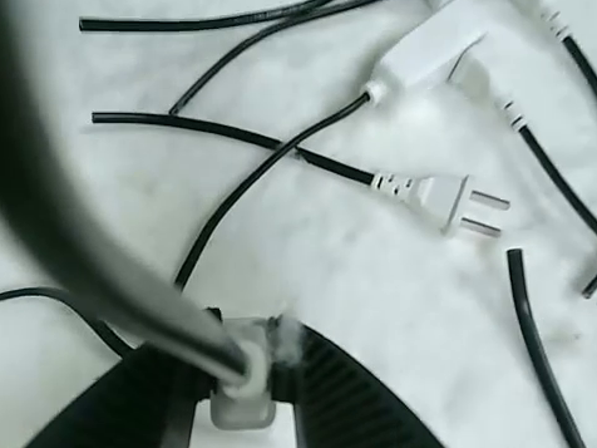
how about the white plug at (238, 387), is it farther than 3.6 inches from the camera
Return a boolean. true
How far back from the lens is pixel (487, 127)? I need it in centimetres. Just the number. 24.4
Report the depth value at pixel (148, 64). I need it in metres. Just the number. 0.260
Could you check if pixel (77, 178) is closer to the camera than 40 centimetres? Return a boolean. true
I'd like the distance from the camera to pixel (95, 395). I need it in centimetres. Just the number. 9.7
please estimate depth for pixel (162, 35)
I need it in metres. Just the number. 0.266
